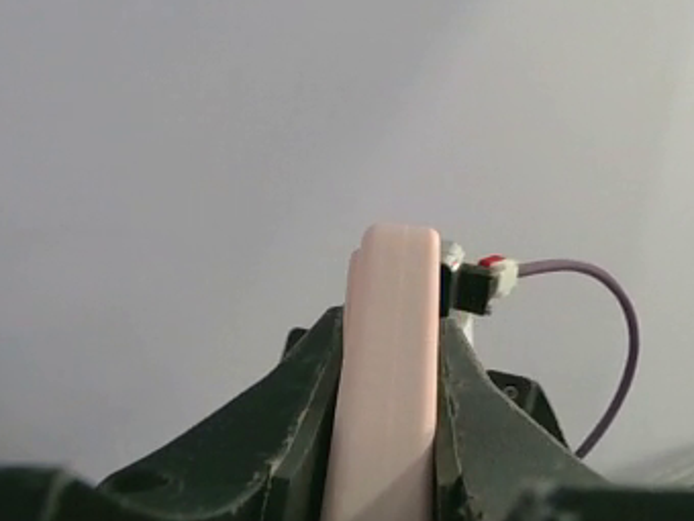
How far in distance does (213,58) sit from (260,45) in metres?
0.05

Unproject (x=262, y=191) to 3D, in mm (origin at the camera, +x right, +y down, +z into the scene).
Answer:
(-88, -74, 865)

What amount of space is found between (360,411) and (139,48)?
805 millimetres

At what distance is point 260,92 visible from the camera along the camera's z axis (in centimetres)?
85.5

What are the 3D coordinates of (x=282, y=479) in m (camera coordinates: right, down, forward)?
(-0.006, 0.020, 0.076)

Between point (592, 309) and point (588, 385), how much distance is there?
0.298ft

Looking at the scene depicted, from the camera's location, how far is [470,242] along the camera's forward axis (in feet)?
2.94

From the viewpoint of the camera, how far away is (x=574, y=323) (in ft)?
3.04

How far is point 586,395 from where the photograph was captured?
0.94 m

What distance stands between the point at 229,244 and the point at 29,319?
0.706ft

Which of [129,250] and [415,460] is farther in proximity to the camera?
[129,250]

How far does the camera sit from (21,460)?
865mm

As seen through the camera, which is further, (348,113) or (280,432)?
(348,113)

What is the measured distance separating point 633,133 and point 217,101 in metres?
0.47

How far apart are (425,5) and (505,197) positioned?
0.750 feet

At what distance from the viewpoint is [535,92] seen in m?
0.89

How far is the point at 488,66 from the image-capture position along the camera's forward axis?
34.50 inches

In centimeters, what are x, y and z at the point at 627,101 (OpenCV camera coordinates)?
(32.4, -18.4, 89.7)

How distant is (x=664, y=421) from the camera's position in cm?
94.4

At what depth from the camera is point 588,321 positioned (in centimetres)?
92.7
